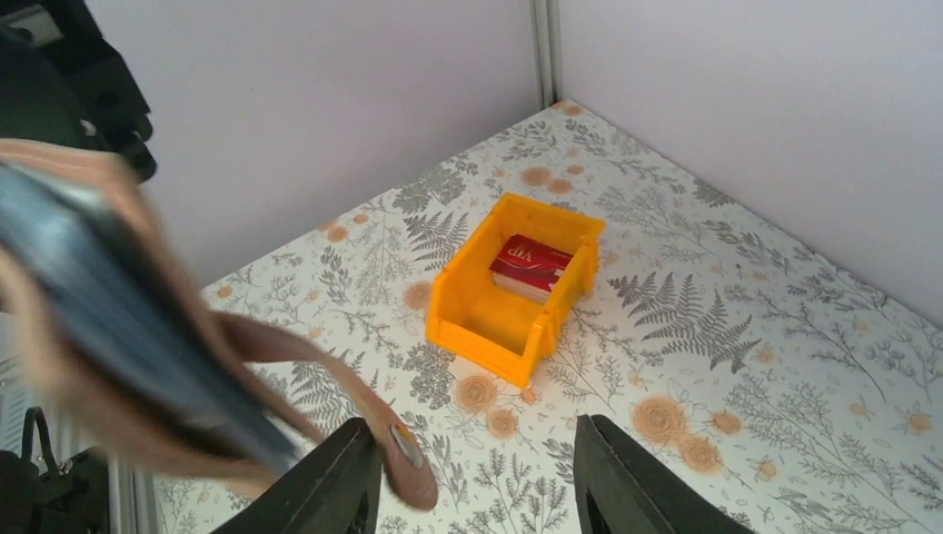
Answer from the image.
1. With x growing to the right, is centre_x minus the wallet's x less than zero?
No.
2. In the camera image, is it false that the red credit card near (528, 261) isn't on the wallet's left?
No.
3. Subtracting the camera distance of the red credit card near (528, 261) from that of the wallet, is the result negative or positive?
Negative.
